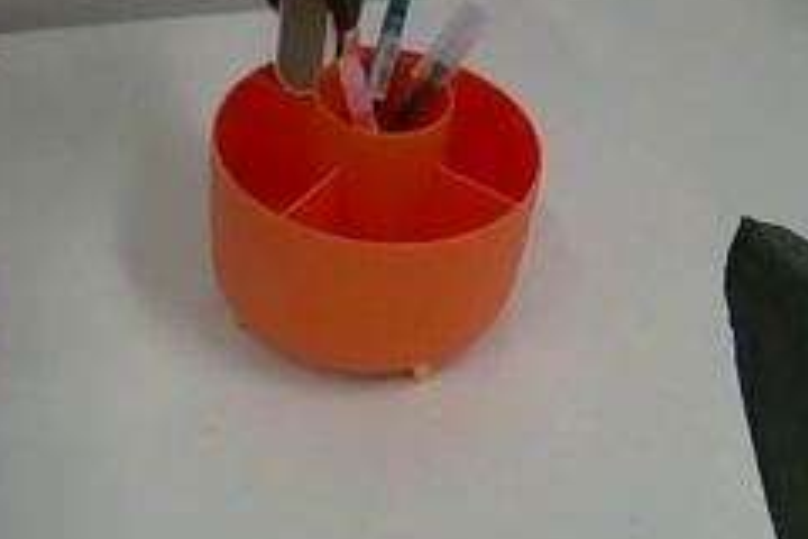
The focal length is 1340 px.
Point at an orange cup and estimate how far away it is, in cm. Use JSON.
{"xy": [368, 247], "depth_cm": 54.5}
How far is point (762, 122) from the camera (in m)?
0.80
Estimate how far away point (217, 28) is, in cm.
82.7
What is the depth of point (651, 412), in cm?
60.0
